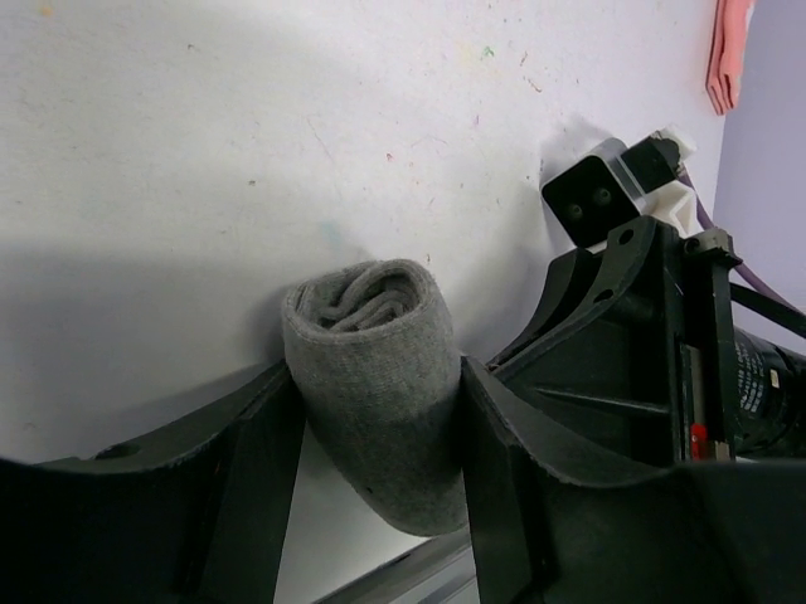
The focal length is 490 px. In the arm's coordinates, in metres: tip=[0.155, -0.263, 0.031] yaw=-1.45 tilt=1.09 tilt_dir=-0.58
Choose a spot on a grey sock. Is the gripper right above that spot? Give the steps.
Grey sock: at (373, 361)
Going straight down, the gripper lands at: (333, 352)
Offset right in the picture ≈ -0.027 m (measured in the arm's xy plane; from this camera angle, the point appears right of the landing spot)
Offset up in the picture ≈ 0.009 m
Picture right, in the arm's axes = (cos(yaw), sin(yaw)) = (cos(-1.45), sin(-1.45)) = (0.121, -0.993)
Picture up, in the arm's axes = (-sin(yaw), cos(yaw)) = (0.993, 0.121)
Move = offset right × picture right + offset up × picture up = -0.027 × (0.121, -0.993) + 0.009 × (0.993, 0.121) = (0.006, 0.028) m
New position = tip + move = (0.155, -0.263) + (0.006, 0.028) = (0.161, -0.235) m
Length of the move = √(0.006² + 0.028²) = 0.029 m
Lined up (within 0.02 m)? 0.029 ≥ 0.02, so no
